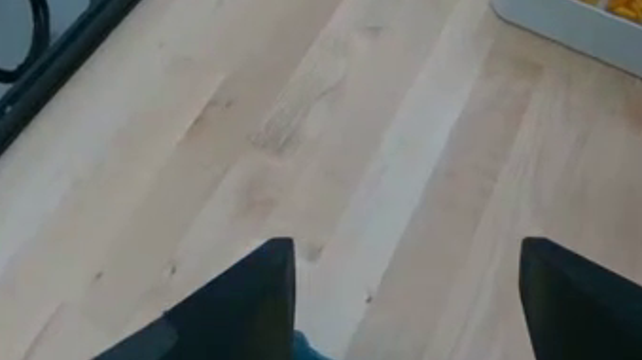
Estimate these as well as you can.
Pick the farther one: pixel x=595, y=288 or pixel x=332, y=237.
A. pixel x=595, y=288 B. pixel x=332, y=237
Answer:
B. pixel x=332, y=237
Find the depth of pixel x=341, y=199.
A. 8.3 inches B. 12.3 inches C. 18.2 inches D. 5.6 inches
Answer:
C. 18.2 inches
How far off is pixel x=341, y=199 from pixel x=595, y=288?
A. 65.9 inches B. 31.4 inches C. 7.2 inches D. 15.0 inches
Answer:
D. 15.0 inches
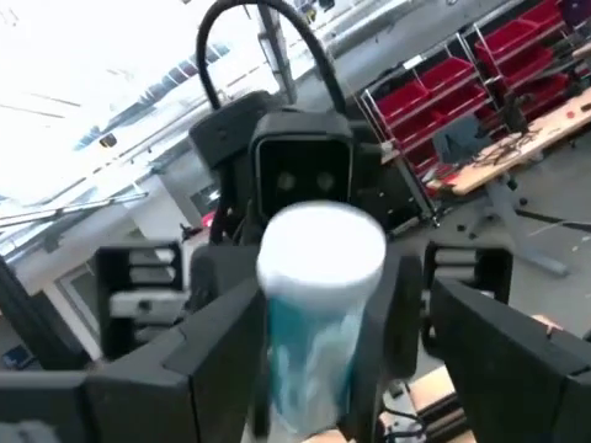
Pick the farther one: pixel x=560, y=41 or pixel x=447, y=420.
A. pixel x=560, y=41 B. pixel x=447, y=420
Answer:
A. pixel x=560, y=41
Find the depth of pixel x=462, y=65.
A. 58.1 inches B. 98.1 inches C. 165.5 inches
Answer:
C. 165.5 inches
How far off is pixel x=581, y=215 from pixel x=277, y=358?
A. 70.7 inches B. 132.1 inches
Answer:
B. 132.1 inches
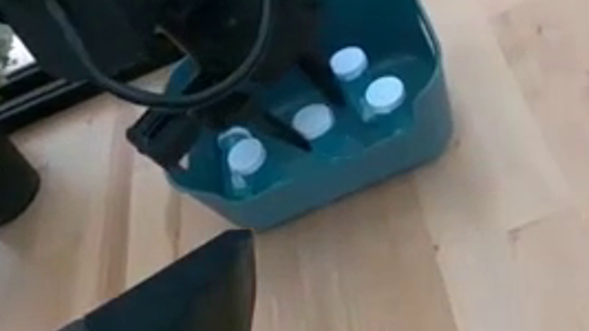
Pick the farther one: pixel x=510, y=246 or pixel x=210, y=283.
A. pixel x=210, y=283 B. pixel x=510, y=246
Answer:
B. pixel x=510, y=246
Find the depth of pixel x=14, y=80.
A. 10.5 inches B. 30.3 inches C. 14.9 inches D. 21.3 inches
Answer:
B. 30.3 inches
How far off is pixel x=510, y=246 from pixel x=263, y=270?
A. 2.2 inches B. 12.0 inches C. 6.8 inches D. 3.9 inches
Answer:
C. 6.8 inches
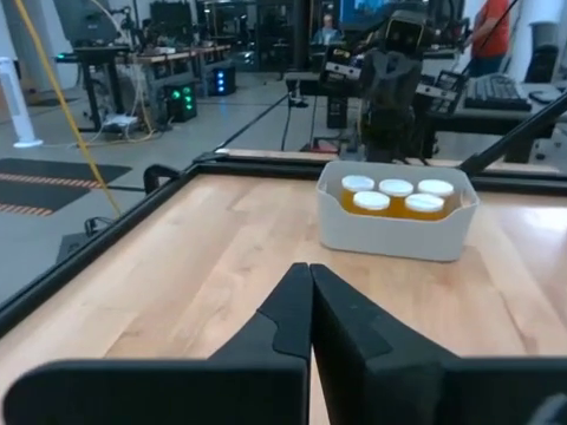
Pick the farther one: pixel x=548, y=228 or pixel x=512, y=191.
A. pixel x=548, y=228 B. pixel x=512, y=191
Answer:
B. pixel x=512, y=191
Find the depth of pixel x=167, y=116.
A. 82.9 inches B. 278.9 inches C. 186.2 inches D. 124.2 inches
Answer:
C. 186.2 inches
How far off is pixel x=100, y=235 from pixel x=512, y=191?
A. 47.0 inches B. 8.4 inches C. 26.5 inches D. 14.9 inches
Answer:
C. 26.5 inches
